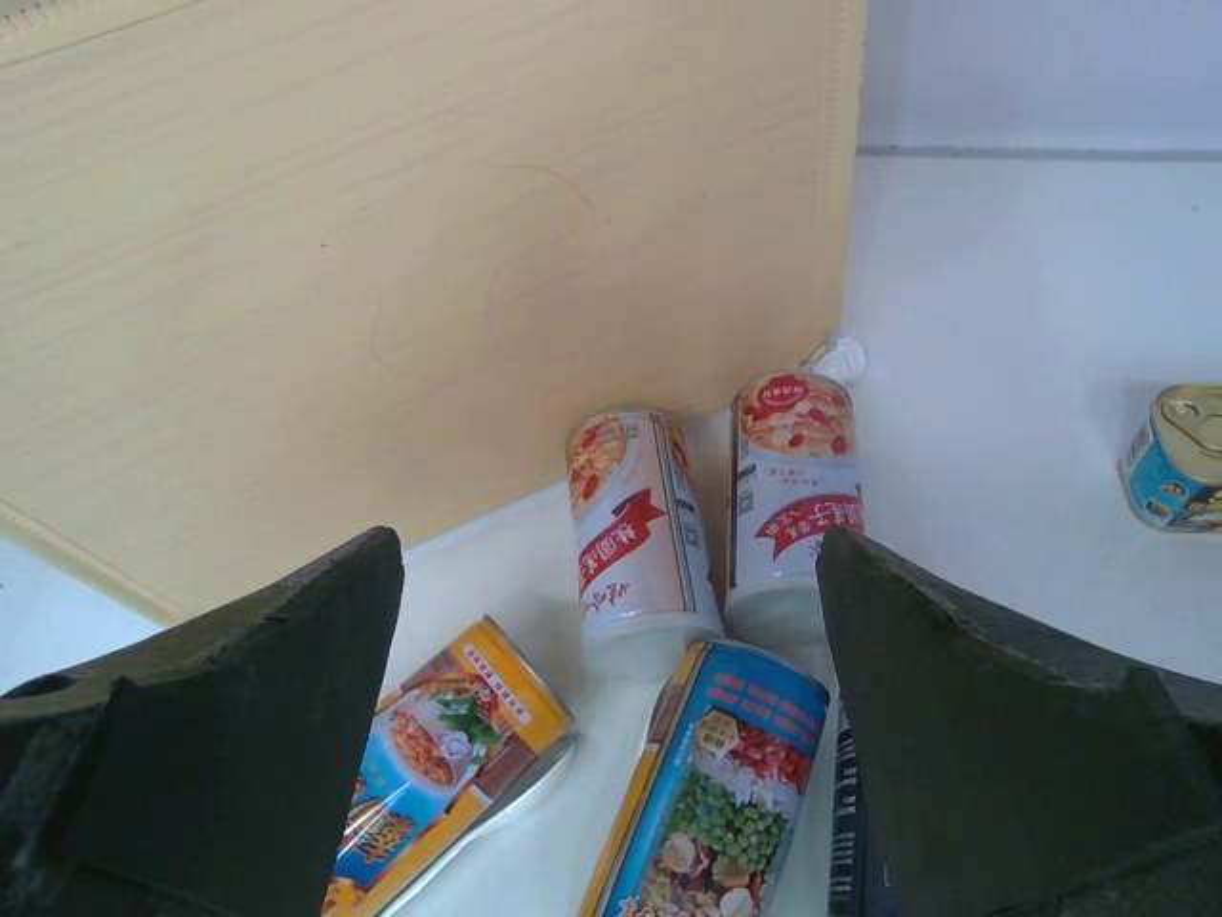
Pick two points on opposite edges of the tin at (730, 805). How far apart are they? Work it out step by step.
Physical size: about 6.3 cm
Endpoints: (634, 769), (793, 829)
Size in the image = sqrt((793 - 634)^2 + (829 - 769)^2) = 170 px
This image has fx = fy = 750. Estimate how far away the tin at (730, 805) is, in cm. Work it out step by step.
Depth = focal length * physical size / size in the image = 750 * 6.3 / 170 = 27.8 cm
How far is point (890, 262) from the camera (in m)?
0.503
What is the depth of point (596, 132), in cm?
27.9
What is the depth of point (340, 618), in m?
0.116
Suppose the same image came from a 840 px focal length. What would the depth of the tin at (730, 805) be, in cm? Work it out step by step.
Depth = focal length * physical size / size in the image = 840 * 6.3 / 170 = 31.1 cm
